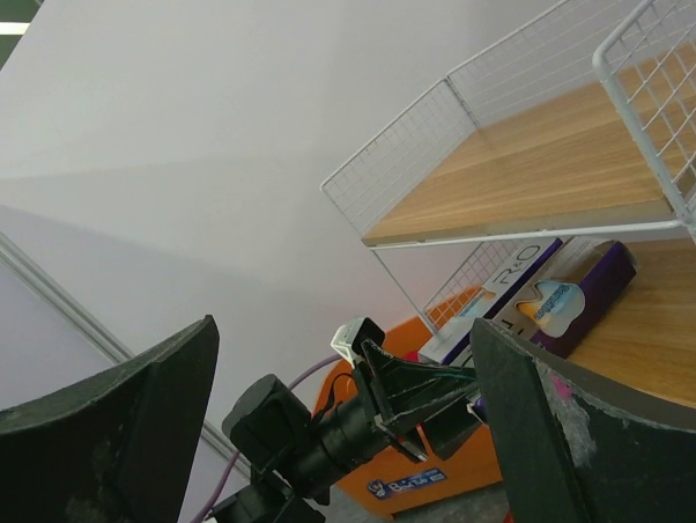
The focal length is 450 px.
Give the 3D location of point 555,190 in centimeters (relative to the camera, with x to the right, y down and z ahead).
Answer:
(11.9, -4.1, 25.7)

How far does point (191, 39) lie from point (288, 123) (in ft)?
0.600

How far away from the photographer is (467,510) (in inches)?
24.57

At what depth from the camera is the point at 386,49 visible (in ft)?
2.047

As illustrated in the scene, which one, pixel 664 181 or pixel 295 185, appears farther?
pixel 295 185

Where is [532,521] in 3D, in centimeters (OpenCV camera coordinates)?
(4.2, 5.9, 10.1)

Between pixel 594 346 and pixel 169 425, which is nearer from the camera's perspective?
pixel 169 425

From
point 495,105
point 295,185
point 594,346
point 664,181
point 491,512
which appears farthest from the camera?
point 295,185

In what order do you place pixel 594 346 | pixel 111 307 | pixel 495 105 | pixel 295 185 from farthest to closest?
pixel 111 307
pixel 295 185
pixel 495 105
pixel 594 346

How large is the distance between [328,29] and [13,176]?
651 millimetres

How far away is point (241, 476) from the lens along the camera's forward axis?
3.557 feet

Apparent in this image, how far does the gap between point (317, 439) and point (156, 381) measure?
1.141ft

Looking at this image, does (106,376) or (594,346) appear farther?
(594,346)

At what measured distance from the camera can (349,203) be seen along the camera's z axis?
0.737 meters

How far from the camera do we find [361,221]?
74.8 centimetres

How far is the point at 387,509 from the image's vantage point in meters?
0.675

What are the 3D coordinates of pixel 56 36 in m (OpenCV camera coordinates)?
(-0.453, -0.349, 0.699)

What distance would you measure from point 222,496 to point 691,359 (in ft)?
3.304

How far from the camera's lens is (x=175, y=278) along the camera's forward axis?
0.877 m

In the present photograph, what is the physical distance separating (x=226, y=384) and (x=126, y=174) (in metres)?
0.485

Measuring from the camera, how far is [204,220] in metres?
0.804

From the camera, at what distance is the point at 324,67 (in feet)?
2.135

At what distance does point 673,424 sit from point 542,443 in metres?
0.035
